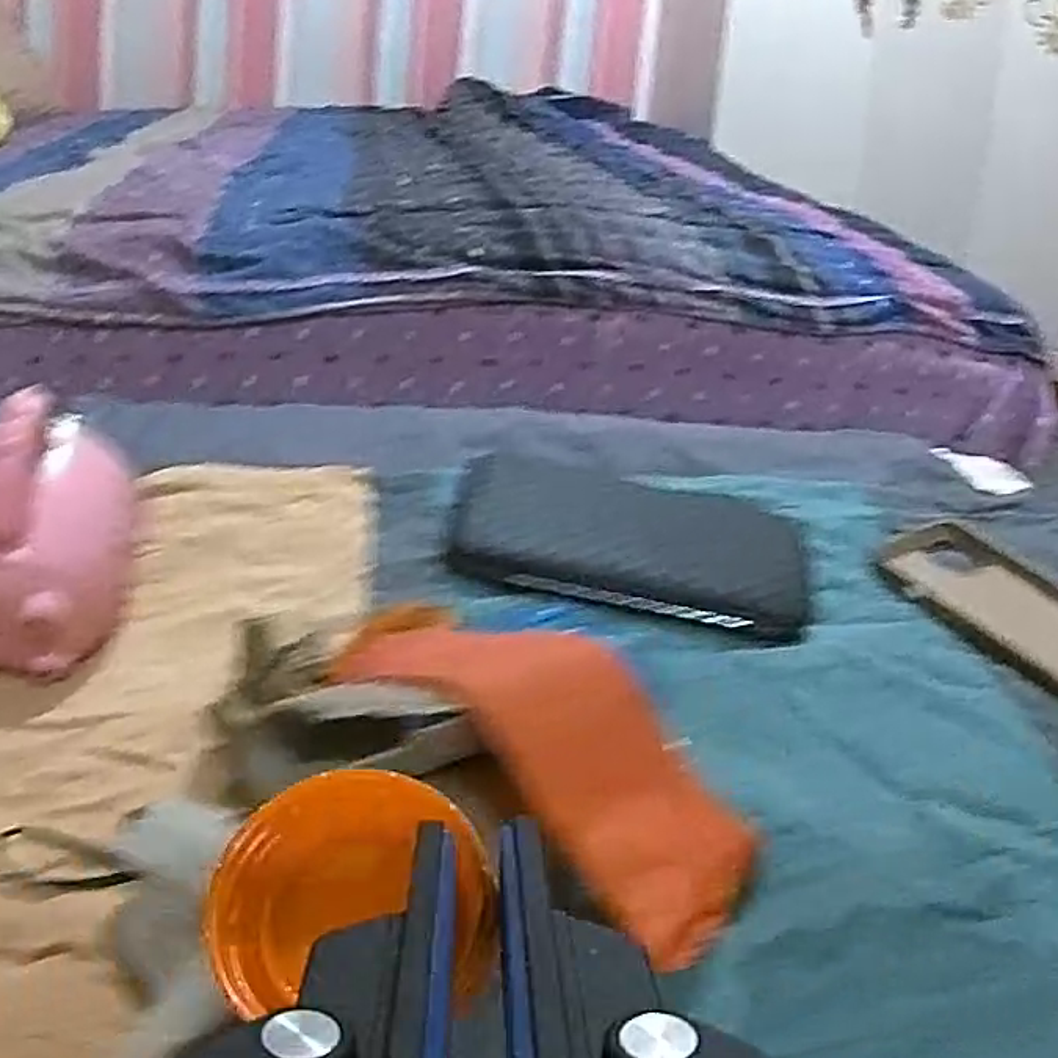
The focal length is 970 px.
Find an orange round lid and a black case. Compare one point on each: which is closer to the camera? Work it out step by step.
Orange round lid: pixel (322, 858), depth ≈ 13.5 cm
Black case: pixel (532, 525), depth ≈ 38.9 cm
Depths: 13.5 < 38.9
Closer to the camera: orange round lid
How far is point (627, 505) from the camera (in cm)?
40.9
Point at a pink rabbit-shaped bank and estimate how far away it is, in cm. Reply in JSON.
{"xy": [35, 539], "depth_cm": 28.8}
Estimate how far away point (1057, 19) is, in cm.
185.9
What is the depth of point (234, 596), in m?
0.358
